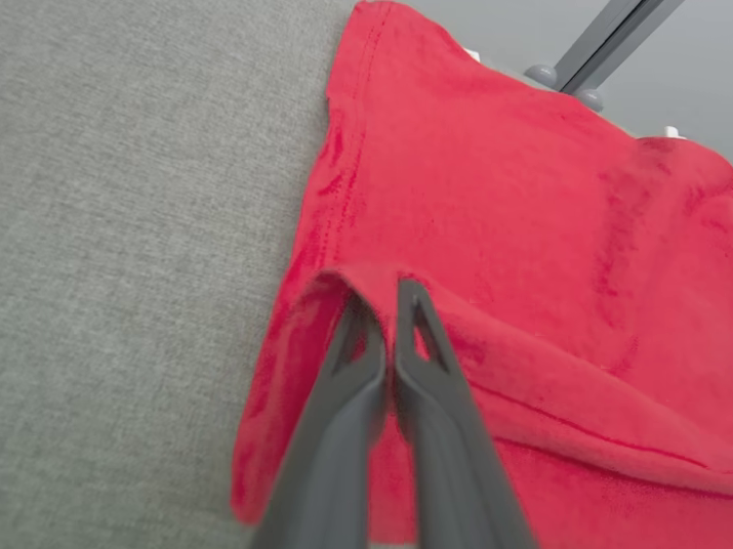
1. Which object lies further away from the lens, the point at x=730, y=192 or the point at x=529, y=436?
The point at x=730, y=192 is the farther one.
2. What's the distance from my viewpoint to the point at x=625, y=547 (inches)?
6.0 inches, roughly.
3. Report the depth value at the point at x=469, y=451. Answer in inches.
It's 2.6 inches away.
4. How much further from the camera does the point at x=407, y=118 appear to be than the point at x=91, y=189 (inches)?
by 2.8 inches
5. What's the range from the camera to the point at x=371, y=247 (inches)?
About 6.7 inches from the camera.
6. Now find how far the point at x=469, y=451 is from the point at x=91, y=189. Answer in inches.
I get 5.3 inches.
